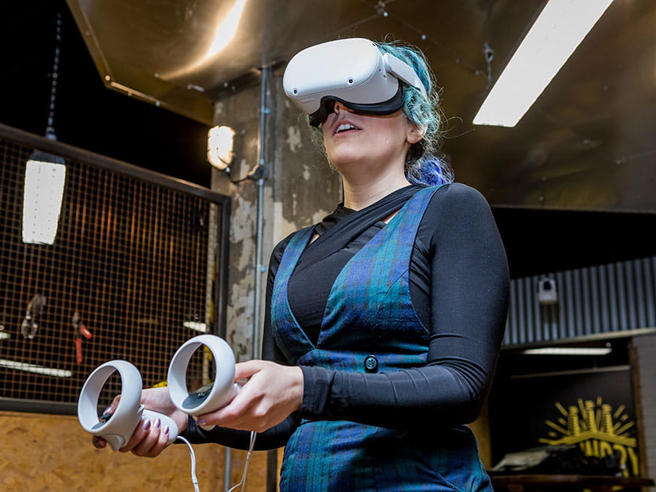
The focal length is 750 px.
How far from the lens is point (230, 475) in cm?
350

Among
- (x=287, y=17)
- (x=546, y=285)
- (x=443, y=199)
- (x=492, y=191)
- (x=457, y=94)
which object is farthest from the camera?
(x=546, y=285)

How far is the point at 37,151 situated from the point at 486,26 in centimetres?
230

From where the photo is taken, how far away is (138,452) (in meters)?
0.91

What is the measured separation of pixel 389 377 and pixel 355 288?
0.18m

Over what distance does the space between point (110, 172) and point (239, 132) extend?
1.03 meters

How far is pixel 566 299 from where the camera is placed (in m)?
9.16

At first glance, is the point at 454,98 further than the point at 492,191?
No

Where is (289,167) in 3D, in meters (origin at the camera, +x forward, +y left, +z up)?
(4.13, 0.21, 0.43)

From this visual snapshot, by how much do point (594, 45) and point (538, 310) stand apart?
5951 millimetres

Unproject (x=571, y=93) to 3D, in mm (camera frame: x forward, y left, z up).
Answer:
(4475, -1451, 908)

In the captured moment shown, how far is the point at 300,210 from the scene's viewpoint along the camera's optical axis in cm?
407

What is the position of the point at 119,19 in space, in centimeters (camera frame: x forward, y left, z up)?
(383, 105, 114)

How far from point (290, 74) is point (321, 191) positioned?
3.00 meters

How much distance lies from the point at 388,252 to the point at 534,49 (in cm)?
298

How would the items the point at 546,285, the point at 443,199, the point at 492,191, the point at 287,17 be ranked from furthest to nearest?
the point at 546,285, the point at 492,191, the point at 287,17, the point at 443,199

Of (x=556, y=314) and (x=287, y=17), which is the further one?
(x=556, y=314)

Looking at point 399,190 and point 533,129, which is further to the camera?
point 533,129

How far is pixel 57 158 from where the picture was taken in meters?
3.39

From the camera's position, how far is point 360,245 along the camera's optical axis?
1.02 meters

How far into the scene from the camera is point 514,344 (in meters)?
9.62

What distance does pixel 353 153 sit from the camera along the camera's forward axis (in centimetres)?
107

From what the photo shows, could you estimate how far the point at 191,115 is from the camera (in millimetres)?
4892
